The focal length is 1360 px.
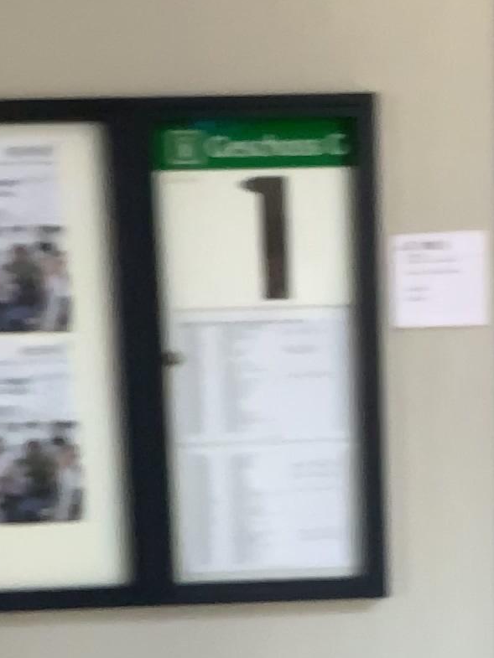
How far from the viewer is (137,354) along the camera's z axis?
3.08 metres

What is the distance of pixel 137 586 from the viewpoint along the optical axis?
3.10 meters

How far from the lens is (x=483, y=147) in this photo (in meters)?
3.02

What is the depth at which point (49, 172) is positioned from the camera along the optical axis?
3.07 m

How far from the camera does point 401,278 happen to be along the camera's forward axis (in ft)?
9.92

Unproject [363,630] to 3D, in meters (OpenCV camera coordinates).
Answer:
(0.27, 0.70, 3.09)

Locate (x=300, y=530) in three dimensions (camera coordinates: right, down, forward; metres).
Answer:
(0.12, 0.46, 3.10)

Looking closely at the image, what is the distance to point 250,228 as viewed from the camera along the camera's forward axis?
305cm

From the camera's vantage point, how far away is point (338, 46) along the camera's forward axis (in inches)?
119

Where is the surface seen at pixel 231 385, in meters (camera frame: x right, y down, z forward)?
(-0.03, 0.13, 3.07)

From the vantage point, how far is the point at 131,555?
3.11 m

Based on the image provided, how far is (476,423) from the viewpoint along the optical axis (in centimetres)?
306
